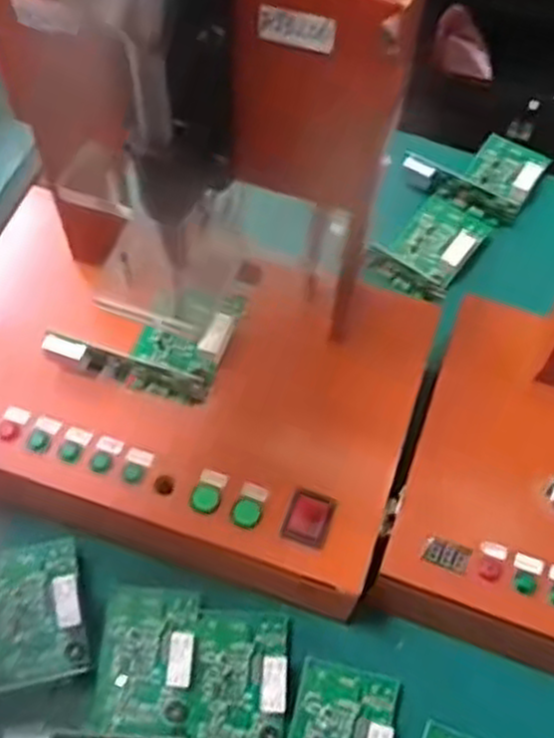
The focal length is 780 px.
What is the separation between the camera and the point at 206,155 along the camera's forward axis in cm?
36.9

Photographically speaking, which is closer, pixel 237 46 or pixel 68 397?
pixel 237 46

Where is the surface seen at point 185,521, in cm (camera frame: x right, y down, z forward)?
(-5.2, 8.7, 44.6)

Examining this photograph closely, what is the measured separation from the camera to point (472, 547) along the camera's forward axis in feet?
1.451

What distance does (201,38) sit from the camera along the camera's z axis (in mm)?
313

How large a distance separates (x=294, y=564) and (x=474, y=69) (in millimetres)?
1103

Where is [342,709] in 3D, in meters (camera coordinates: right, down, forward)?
(0.038, 0.198, 0.455)

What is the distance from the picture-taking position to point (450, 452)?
47.0 cm

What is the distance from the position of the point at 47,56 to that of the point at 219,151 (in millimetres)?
104

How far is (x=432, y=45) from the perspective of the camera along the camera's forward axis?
1.285 meters

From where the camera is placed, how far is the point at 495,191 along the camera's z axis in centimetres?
65.2

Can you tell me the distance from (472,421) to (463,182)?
0.817 feet

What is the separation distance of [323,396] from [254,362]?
1.94 inches

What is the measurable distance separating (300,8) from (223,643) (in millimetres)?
350

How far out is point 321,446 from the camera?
471 millimetres

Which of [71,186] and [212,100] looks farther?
[71,186]

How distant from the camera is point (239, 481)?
0.455 metres

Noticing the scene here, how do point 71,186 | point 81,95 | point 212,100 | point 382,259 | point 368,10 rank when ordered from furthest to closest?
point 382,259, point 71,186, point 81,95, point 212,100, point 368,10

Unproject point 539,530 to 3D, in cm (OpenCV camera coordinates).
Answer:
(14.8, 9.1, 44.3)

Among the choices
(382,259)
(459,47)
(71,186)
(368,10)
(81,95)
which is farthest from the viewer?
(459,47)

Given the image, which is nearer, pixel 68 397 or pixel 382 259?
pixel 68 397

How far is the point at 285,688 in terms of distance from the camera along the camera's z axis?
448mm

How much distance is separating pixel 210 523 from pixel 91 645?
0.113 metres
